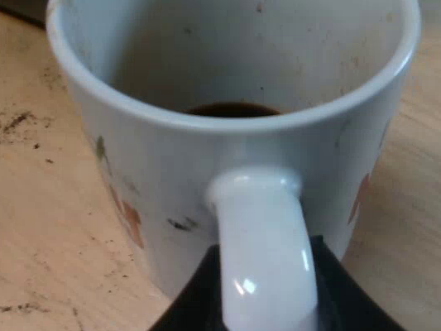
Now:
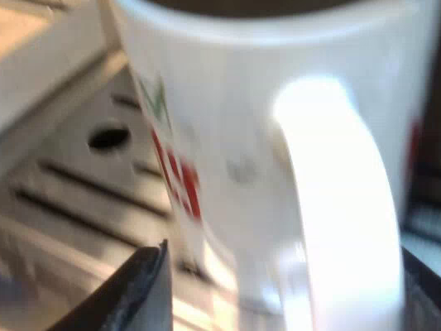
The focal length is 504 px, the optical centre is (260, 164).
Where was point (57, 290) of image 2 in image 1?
out of view
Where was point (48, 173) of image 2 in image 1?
out of view
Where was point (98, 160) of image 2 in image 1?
out of view
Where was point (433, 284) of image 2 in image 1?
on the gripper
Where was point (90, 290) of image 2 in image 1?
out of view
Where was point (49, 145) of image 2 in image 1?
out of view
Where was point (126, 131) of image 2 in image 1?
out of view
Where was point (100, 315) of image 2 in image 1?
on the gripper
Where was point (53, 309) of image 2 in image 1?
out of view
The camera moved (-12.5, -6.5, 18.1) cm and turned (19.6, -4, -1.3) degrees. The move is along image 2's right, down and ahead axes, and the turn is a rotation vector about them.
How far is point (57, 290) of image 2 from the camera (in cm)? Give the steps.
In image 1: out of view, so can't triangulate
Estimated depth ~ 17.8 cm
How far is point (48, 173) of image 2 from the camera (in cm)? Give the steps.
In image 1: out of view, so can't triangulate
Estimated depth ~ 21.9 cm
